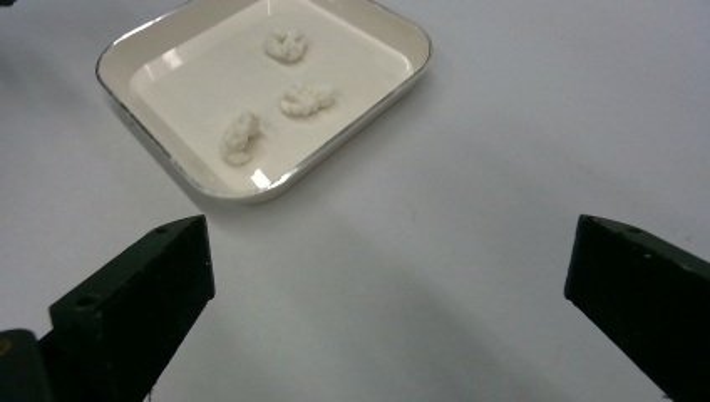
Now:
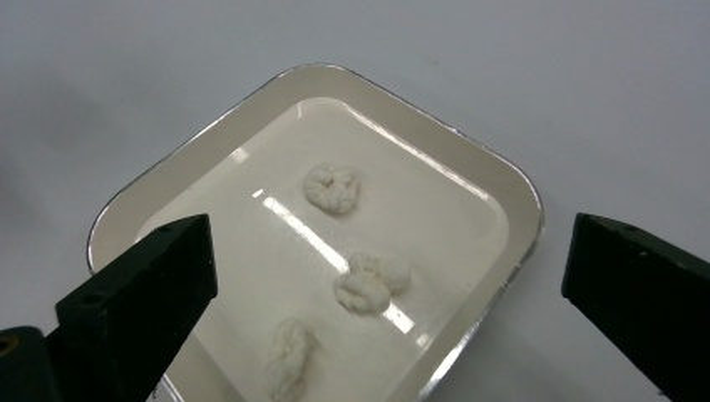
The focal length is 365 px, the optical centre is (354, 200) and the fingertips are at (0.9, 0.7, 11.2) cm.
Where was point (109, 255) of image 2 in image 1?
[112, 80]
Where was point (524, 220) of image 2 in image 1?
[418, 58]
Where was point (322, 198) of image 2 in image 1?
[277, 49]
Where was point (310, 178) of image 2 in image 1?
[269, 35]
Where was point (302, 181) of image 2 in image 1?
[262, 41]
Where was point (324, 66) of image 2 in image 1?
out of view
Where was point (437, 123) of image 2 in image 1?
out of view
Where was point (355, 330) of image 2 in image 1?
[291, 129]
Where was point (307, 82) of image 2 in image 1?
out of view
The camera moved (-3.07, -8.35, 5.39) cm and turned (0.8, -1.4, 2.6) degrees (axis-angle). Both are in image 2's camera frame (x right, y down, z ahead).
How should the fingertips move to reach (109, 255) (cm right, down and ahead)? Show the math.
Match in image 1: (112, 80)
Lens distortion: small
Without the rotation = (112, 80) rotated by (-0.8, 1.4, -2.6) degrees = (121, 98)
Shift in y = 98 − 255 = -157 px
Pixels from centre = 98 − 200 = -102 px
Depth = (focal length × move down − pixels from centre × move ahead) / shift = (365 × (-8.35) − (-102) × 5.39) / (-157) = (-3047.75 − (-549.78)) / (-157) = -2497.97 / (-157) = 15.9 cm
Right of the camera = (x − centre x) × depth / focal length = (109 − 354) × 15.9 / 365 = -10.7 cm
Down from the camera = (y − centre y) × depth / focal length = (255 − 200) × 15.9 / 365 = 2.4 cm
Offset = (right, down, depth) − fingertips = (-10.7, 2.4, 15.9) − (0.9, 0.7, 11.2) = (-11.6, 1.7, 4.7) cm
Between the fingers? no
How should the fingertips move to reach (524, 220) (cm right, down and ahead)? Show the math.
Match in image 1: (418, 58)
Lens distortion: small
Without the rotation = (418, 58) rotated by (-0.8, 1.4, -2.6) degrees = (420, 60)
Shift in y = 60 − 220 = -160 px
Pixels from centre = 60 − 200 = -140 px
Depth = (focal length × move down − pixels from centre × move ahead) / shift = (365 × (-8.35) − (-140) × 5.39) / (-160) = (-3047.75 − (-754.6)) / (-160) = -2293.15 / (-160) = 14.3 cm
Right of the camera = (x − centre x) × depth / focal length = (524 − 354) × 14.3 / 365 = 6.7 cm
Down from the camera = (y − centre y) × depth / focal length = (220 − 200) × 14.3 / 365 = 0.8 cm
Offset = (right, down, depth) − fingertips = (6.7, 0.8, 14.3) − (0.9, 0.7, 11.2) = (5.8, 0.1, 3.1) cm
Between the fingers? no
